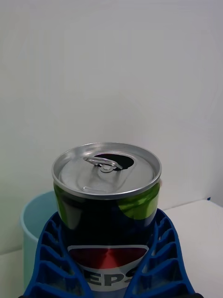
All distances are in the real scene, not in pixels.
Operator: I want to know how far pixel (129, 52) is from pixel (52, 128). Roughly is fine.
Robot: Around 11 inches
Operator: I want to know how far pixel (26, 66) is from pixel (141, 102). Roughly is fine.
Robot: Around 12 inches
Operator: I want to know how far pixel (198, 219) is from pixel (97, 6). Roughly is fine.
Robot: Around 31 inches
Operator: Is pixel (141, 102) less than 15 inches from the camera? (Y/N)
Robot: N
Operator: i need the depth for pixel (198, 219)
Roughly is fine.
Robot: Around 29 inches
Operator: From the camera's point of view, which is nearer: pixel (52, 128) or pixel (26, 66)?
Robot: Pixel (26, 66)
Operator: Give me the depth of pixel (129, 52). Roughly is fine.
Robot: Around 18 inches
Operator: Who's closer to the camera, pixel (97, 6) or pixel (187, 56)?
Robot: Pixel (97, 6)
